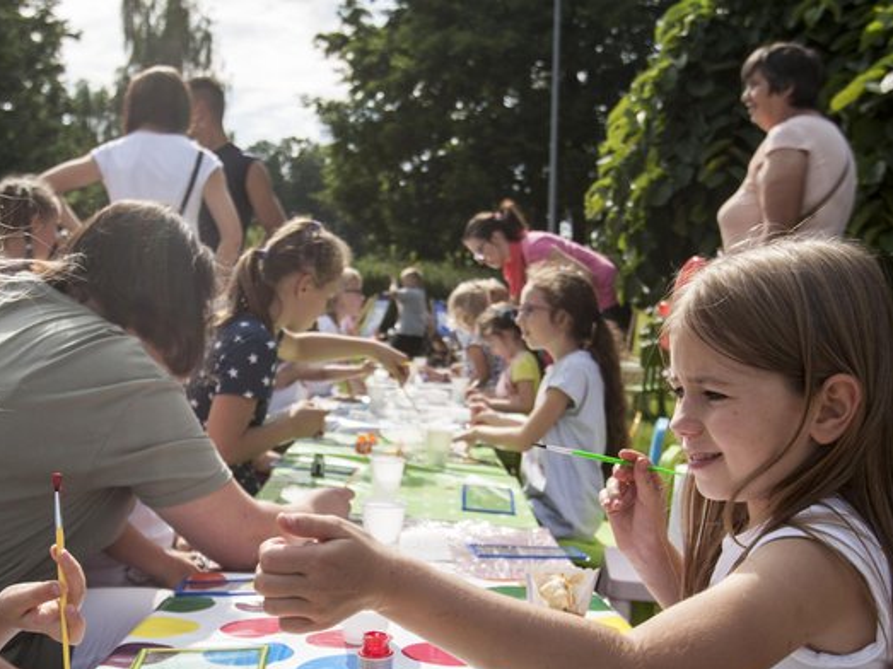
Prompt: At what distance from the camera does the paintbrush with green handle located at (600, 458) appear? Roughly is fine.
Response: 5 feet.

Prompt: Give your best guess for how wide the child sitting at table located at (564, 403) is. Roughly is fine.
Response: 1 foot.

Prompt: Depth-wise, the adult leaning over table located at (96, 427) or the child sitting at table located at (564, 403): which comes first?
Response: The adult leaning over table.

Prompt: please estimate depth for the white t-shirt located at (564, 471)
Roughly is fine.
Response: 9 feet.

